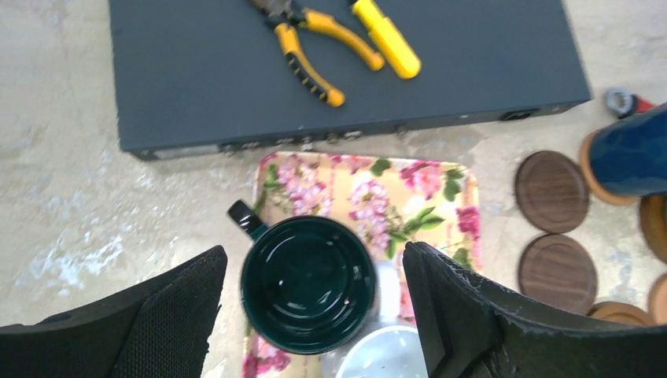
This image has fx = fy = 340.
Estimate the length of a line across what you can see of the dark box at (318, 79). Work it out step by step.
Actual size ≈ 43.7 cm
Opposite edges: (116, 79), (585, 79)
Size in the image = 585 − 116 = 469 px
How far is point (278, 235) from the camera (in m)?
0.235
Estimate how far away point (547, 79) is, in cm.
33.5
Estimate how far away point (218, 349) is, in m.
0.282
